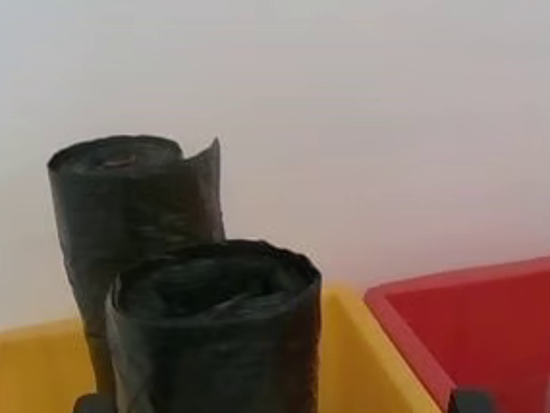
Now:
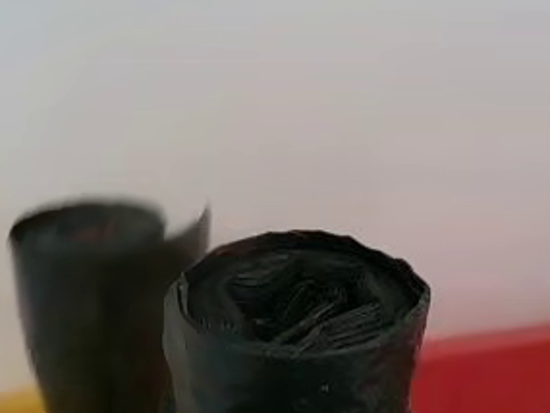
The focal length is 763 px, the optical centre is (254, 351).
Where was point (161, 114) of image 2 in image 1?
[182, 63]
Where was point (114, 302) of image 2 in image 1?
[137, 217]
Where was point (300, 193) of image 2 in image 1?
[312, 134]
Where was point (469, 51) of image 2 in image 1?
out of view
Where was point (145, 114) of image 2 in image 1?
[168, 63]
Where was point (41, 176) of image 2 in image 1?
[77, 122]
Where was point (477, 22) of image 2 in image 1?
out of view
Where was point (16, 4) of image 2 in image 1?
out of view
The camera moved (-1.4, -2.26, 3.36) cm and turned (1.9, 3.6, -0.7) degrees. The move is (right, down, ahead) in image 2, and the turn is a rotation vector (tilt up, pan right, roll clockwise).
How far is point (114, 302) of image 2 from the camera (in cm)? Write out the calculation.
Same point in image 1: (137, 217)
Lens distortion: small
Without the rotation = (137, 217) rotated by (-1.9, -3.6, 0.7) degrees = (90, 240)
Shift in y = 240 - 302 = -62 px
Pixels from centre = 240 - 351 = -111 px
Depth = (focal length × move down - pixels from centre × move ahead) / shift = (763 × (-2.26) - (-111) × 3.36) / (-62) = (-1724.38 - (-372.96)) / (-62) = -1351.42 / (-62) = 21.8 cm
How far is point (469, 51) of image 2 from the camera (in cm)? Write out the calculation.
Same point in image 1: out of view, so can't triangulate
Depth by eye ≈ 33.2 cm
